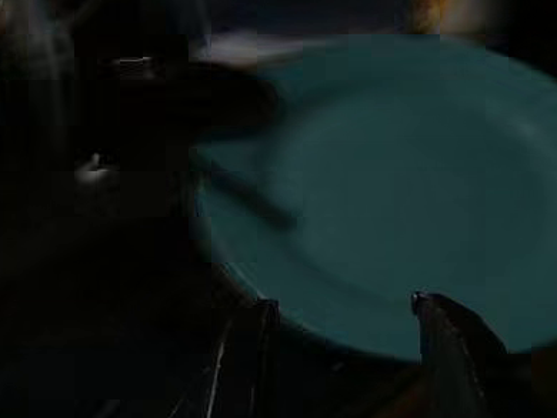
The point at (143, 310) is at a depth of 25.3 cm.
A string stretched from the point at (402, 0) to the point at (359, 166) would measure 34.5 cm.
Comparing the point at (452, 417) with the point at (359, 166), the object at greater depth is the point at (359, 166).
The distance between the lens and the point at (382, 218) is 25.3 cm.
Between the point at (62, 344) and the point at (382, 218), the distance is 15.1 cm.
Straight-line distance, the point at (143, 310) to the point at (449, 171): 15.8 cm.
